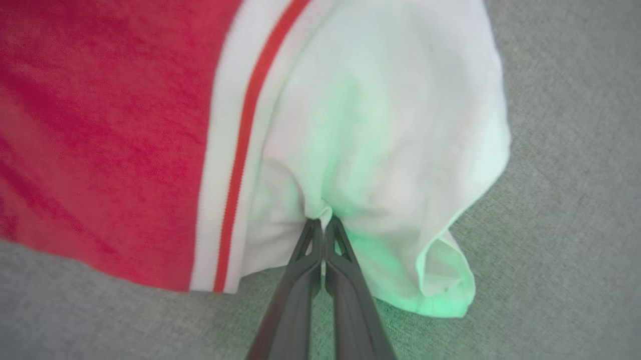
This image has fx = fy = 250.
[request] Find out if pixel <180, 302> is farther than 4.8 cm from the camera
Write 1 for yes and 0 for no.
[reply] 1
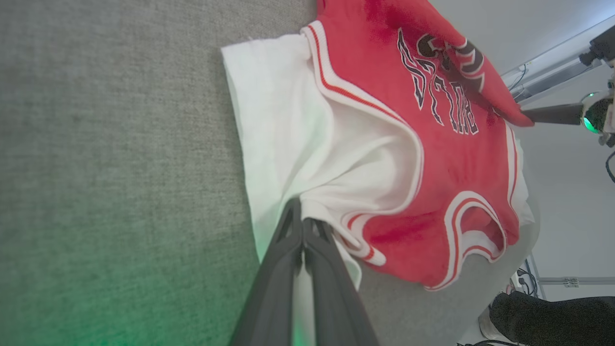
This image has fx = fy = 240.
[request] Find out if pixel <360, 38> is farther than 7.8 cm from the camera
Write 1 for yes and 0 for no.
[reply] 1
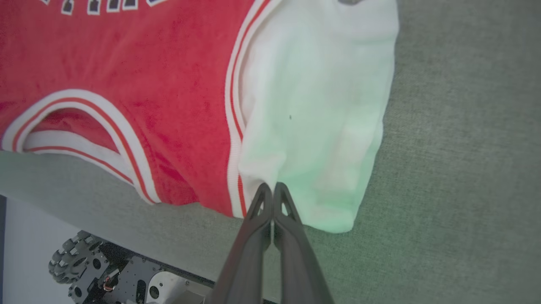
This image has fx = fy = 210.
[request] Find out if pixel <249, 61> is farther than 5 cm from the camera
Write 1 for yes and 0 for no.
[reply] 1
